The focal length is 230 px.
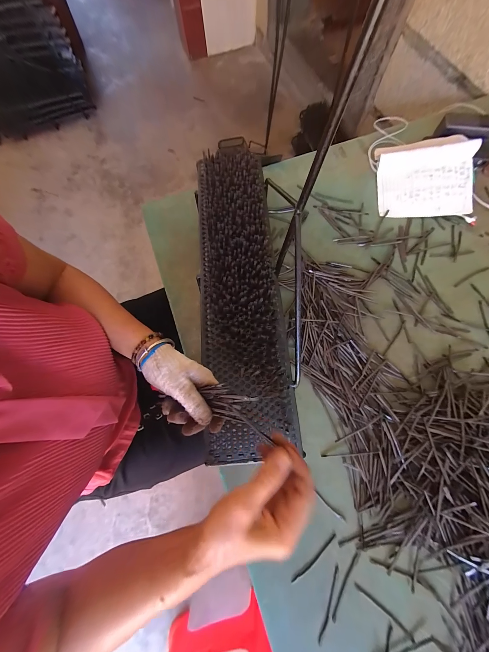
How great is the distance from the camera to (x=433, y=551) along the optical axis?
1.155 feet

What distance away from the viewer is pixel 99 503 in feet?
3.033

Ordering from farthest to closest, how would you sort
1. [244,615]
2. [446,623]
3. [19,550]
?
[244,615], [446,623], [19,550]

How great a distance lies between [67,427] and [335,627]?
476 mm

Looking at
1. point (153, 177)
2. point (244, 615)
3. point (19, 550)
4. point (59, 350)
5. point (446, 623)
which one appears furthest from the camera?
point (153, 177)

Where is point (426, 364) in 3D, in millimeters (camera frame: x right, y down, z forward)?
(361, 77, 447)

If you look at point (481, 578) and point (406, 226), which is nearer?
point (481, 578)

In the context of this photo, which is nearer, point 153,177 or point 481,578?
point 481,578

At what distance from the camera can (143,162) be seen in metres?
1.476

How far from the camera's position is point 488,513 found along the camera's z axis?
1.110 ft

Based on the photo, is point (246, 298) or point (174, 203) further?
point (174, 203)

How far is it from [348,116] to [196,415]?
1.594 m

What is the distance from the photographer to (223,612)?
77.7cm

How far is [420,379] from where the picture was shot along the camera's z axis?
42.8 cm

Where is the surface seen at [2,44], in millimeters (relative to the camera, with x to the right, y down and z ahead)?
(-1568, -1824, 1460)

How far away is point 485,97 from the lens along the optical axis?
66.0 centimetres

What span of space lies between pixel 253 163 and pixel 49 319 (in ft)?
1.474

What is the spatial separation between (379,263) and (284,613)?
0.652m

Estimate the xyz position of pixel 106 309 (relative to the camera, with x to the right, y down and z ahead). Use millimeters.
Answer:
(-204, -24, 333)

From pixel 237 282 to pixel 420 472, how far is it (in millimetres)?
442

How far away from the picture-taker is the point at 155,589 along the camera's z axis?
215mm

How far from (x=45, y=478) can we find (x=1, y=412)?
0.263 feet

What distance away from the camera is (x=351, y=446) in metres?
0.404
